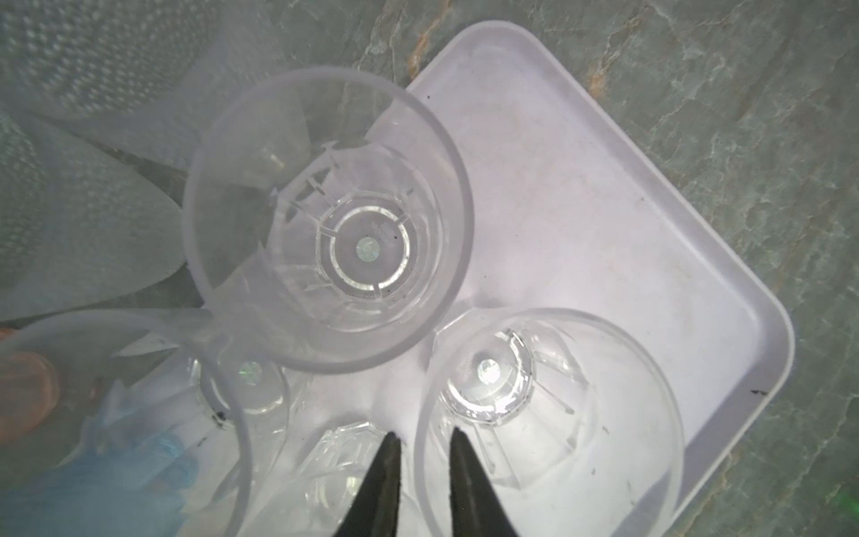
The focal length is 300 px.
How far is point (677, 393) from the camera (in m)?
0.19
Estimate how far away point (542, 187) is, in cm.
18.3
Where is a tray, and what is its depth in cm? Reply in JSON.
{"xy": [592, 237], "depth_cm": 18.4}
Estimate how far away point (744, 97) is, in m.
0.19
